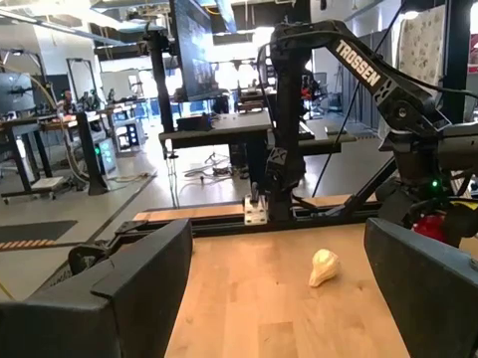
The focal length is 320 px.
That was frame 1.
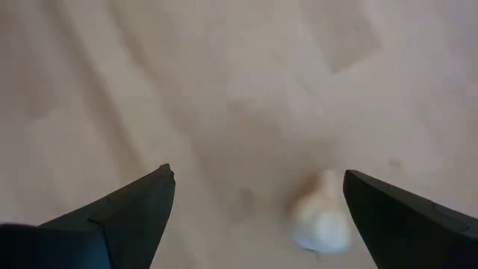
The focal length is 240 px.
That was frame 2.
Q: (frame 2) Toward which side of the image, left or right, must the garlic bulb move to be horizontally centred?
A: left
